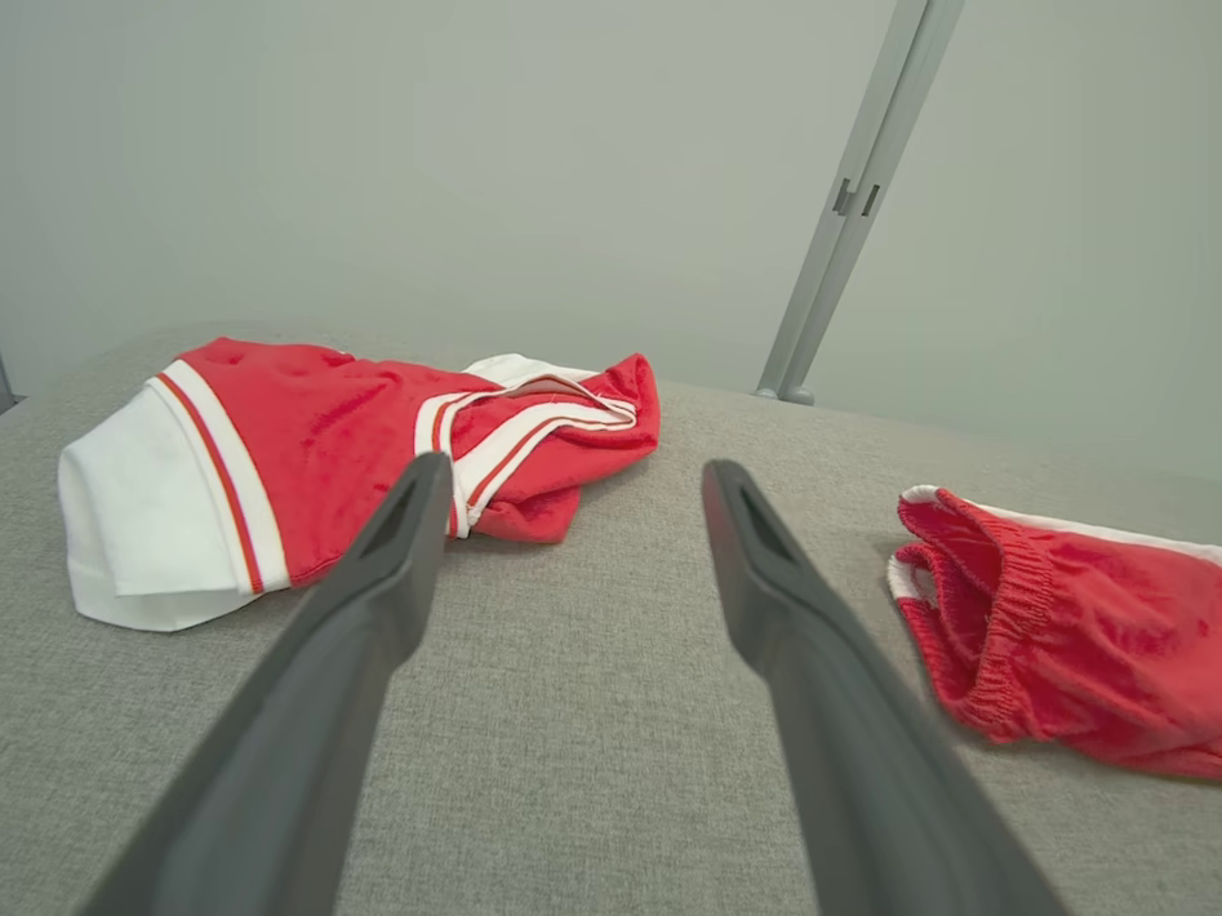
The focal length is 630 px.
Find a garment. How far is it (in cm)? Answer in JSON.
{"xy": [227, 481], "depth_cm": 22.7}
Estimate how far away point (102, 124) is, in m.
0.617
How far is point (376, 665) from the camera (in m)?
0.073
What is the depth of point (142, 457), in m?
0.223
